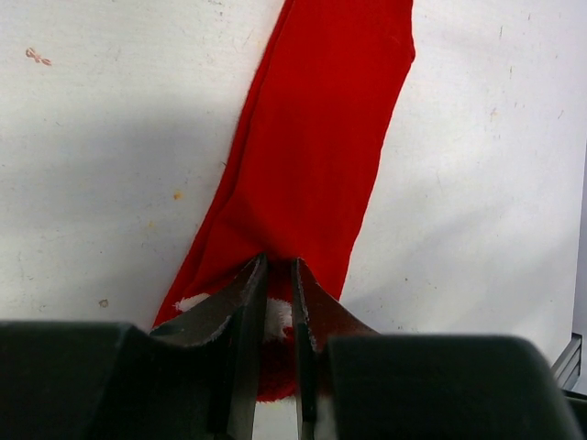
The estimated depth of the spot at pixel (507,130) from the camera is 31 cm.
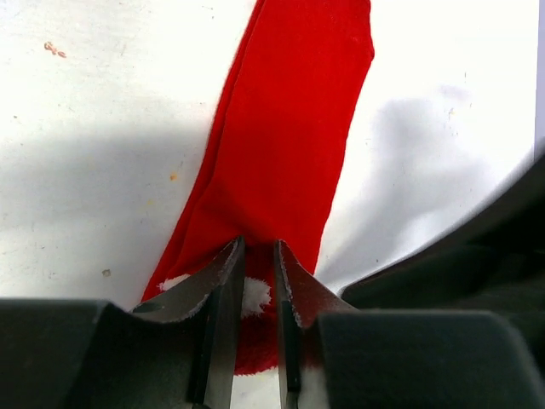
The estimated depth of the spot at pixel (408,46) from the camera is 24 cm.
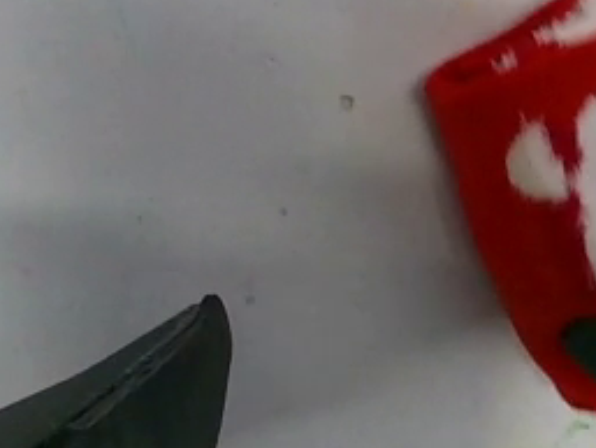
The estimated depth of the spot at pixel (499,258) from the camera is 17 cm.
